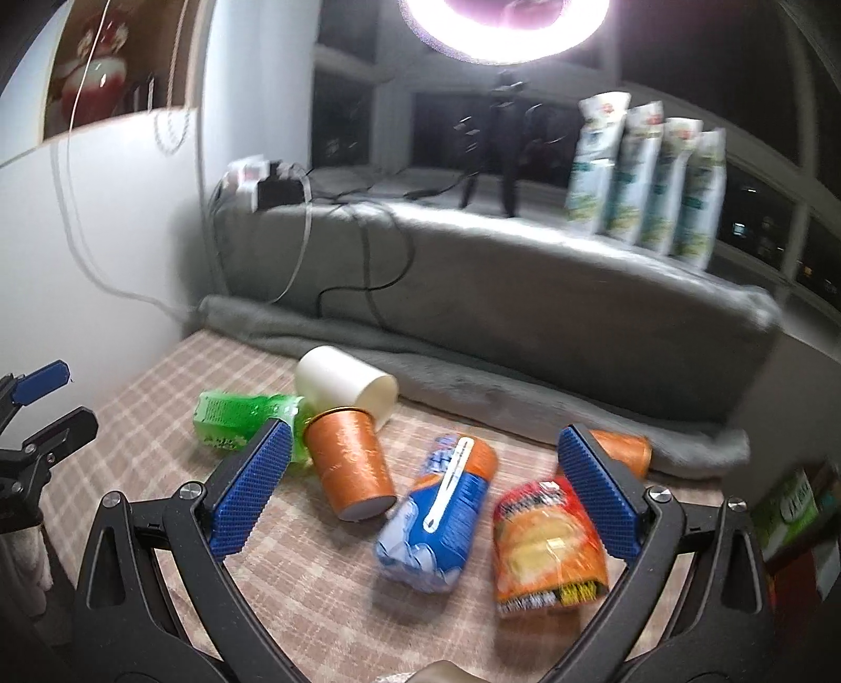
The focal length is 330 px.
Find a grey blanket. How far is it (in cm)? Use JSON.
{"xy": [498, 397], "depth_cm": 33.4}
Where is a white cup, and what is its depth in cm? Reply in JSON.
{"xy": [331, 378], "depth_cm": 30.6}
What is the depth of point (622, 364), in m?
0.31
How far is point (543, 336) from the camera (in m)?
0.33
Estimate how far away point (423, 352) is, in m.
0.38
